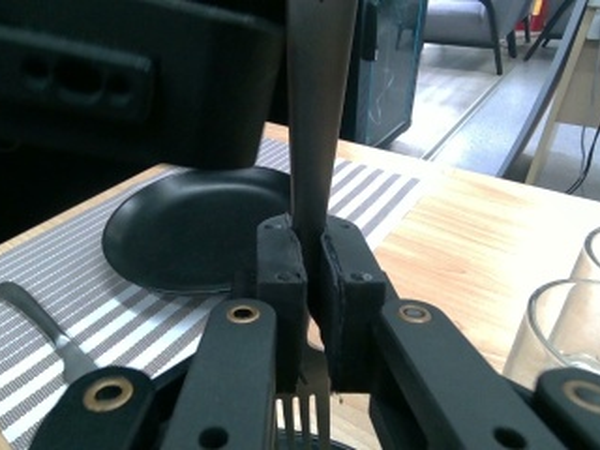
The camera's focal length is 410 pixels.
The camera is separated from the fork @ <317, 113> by 72 mm.
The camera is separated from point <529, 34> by 3638 mm.
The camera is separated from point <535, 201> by 452 mm.
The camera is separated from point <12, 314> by 325 mm.
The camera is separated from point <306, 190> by 85 mm.
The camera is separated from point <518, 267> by 366 mm.
